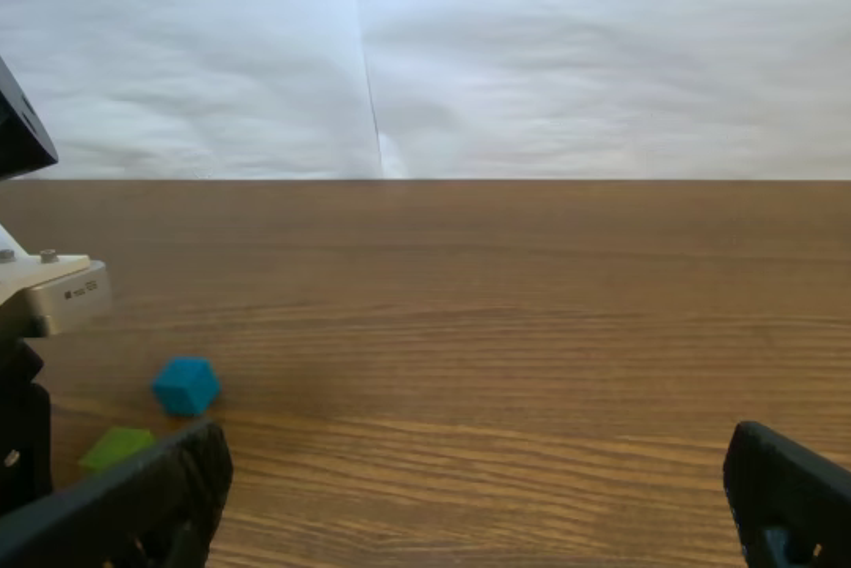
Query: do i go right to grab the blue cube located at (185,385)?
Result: No.
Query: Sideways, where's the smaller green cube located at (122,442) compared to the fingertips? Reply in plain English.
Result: About 20.1 cm left.
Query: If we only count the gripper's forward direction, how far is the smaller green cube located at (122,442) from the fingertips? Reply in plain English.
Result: That'd be 13.5 cm.
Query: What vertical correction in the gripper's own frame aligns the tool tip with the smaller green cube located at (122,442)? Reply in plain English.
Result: Shift 13.8 cm down.
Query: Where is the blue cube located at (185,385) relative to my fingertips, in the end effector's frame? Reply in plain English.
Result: Move 19.1 cm left, 13.7 cm down and 18.5 cm forward.
